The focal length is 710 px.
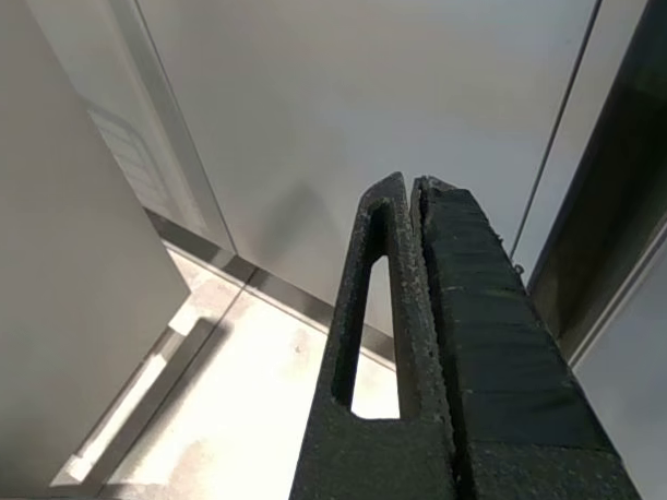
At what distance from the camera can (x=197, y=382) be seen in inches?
34.87

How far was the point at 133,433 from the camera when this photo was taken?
863mm

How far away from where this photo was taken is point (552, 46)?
0.38m

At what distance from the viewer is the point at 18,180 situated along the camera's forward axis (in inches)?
22.10

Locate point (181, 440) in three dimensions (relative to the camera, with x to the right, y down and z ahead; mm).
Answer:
(-183, 230, 866)

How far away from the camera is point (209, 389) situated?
88.2cm

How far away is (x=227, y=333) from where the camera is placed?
2.945 ft

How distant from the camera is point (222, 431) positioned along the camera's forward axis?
86.7 cm

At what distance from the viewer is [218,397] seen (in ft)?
2.88

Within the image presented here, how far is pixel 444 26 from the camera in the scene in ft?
1.36

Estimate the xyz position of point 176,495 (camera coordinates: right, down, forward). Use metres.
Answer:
(-0.185, 0.289, 0.847)
